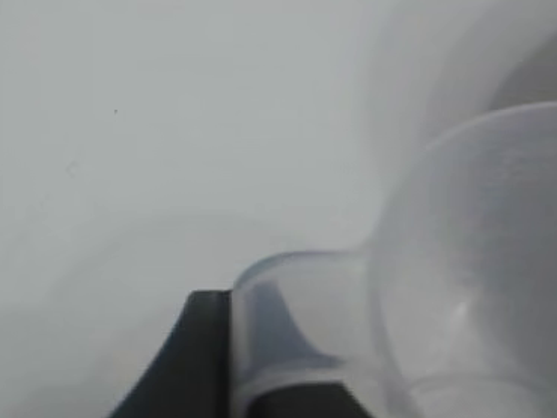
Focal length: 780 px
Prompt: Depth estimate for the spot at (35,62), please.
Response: 26.7 cm

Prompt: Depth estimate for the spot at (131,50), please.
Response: 26.5 cm

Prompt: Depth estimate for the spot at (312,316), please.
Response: 19.7 cm

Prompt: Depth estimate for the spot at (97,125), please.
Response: 24.5 cm

